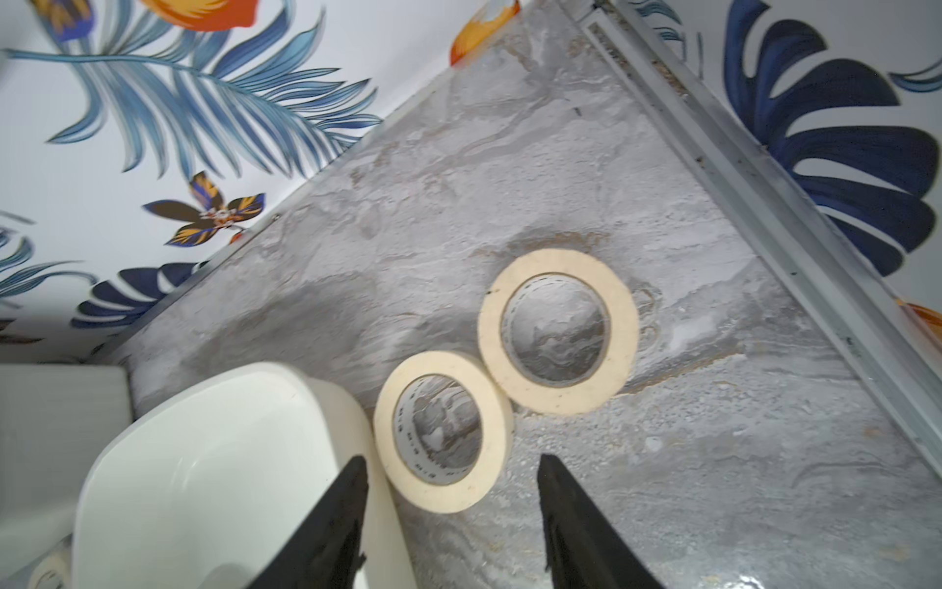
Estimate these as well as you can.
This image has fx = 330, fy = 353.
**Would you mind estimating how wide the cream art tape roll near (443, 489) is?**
around 11.8 cm

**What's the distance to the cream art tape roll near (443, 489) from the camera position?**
around 25.8 cm

